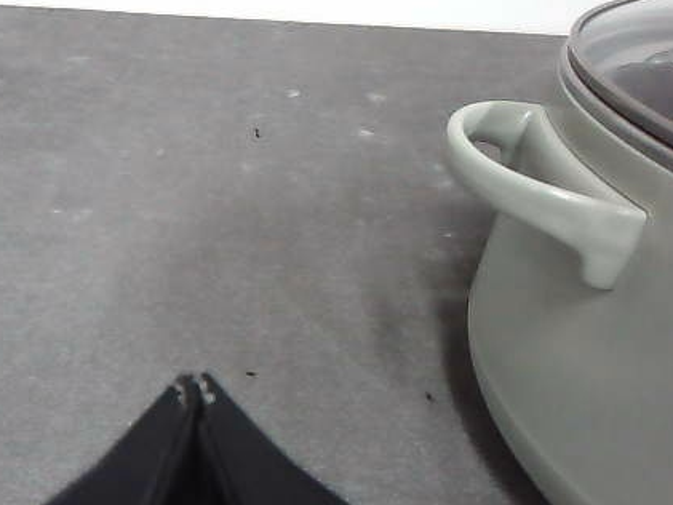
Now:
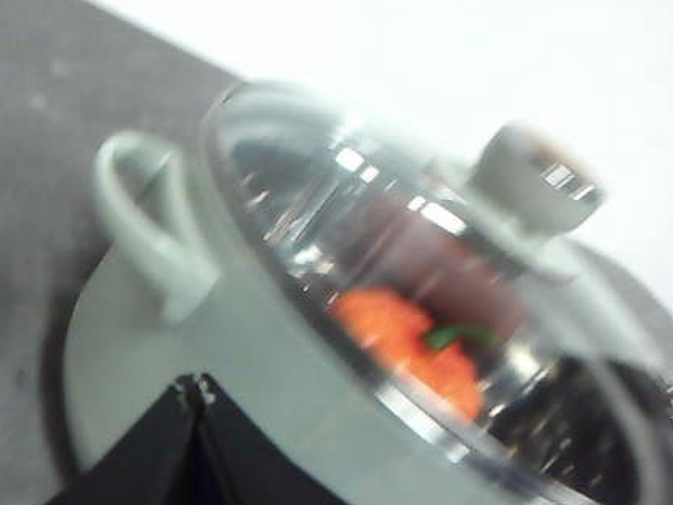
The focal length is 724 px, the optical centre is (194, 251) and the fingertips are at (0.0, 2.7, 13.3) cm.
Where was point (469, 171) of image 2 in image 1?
out of view
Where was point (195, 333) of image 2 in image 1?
[634, 288]
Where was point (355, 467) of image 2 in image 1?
out of view
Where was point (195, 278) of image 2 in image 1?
[617, 223]
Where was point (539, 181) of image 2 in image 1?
out of view
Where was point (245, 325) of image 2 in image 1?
out of view
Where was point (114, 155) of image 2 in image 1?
[466, 126]
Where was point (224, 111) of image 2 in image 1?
[583, 40]
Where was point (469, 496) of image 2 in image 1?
out of view
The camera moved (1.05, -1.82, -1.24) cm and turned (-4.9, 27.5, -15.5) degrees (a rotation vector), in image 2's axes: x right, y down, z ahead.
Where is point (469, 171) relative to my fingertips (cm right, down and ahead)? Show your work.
In image 1: out of view, so can't triangulate
Depth ≈ 28.0 cm
Right of the camera = (x − centre x) × depth ÷ focal length = (469 − 194) × 28.0 ÷ 724 = 10.6 cm
Down from the camera = (y − centre y) × depth ÷ focal length = (171 − 251) × 28.0 ÷ 724 = -3.1 cm
From the fingertips = (right, down, depth) − fingertips = (10.6, -3.1, 28.0) − (0.0, 2.7, 13.3) = (10.6, -5.8, 14.7) cm
Between the fingers? no
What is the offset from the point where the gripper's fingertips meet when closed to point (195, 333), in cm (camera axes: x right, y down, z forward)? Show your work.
In image 1: (634, 288)
Lens distortion: small
Without the rotation = (634, 288) rotated by (4.9, -27.5, 15.5) degrees = (231, 281)
Disparity in y = 281 − 333 = -52 px
Pixels from centre = 281 − 251 = 30 px
Depth = (focal length × move down − pixels from centre × move ahead) ÷ disparity = (724 × (-1.82) − 30 × (-1.24)) ÷ (-52) = (-1317.68 − (-37.2)) ÷ (-52) = -1280.48 ÷ (-52) = 24.6 cm
Right of the camera = (x − centre x) × depth ÷ focal length = (195 − 194) × 24.6 ÷ 724 = 0.0 cm
Down from the camera = (y − centre y) × depth ÷ focal length = (333 − 251) × 24.6 ÷ 724 = 2.8 cm
From the fingertips = (right, down, depth) − fingertips = (0.0, 2.8, 24.6) − (0.0, 2.7, 13.3) = (0.0, 0.1, 11.3) cm
Between the fingers? no
